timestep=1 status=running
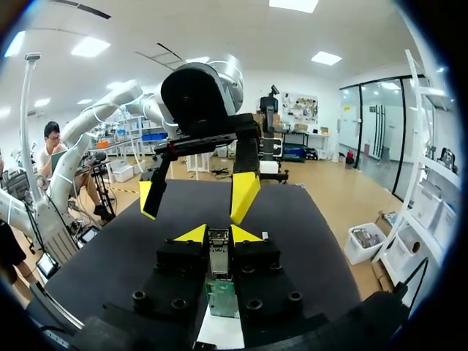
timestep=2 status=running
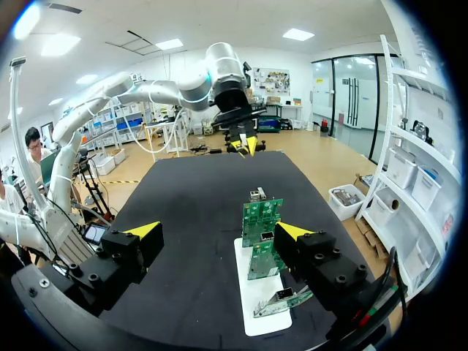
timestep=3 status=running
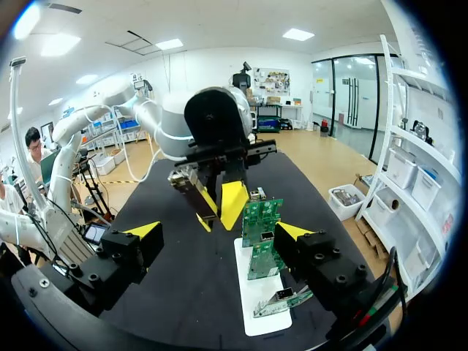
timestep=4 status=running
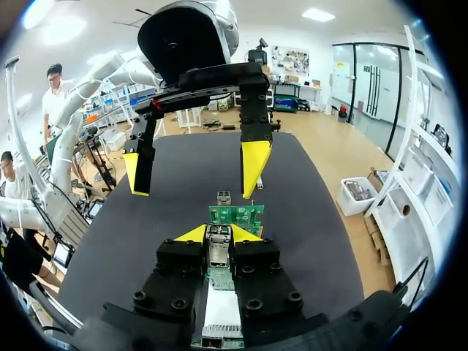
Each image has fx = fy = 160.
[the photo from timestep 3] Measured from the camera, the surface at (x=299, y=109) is 3.81 meters away.
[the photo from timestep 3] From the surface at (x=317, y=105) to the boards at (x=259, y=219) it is 4.82 meters.
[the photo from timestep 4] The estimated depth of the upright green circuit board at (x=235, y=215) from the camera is 0.19 meters.
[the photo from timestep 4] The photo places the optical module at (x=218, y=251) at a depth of 0.10 meters.
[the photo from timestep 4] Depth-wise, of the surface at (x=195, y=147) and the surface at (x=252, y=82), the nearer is the surface at (x=252, y=82).
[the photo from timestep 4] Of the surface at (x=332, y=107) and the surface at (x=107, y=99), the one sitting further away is the surface at (x=332, y=107).
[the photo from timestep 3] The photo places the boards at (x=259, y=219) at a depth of 0.25 meters.
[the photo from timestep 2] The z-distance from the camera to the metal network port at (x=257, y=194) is 0.23 meters.
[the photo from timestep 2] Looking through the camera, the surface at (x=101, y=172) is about 2.28 meters away.
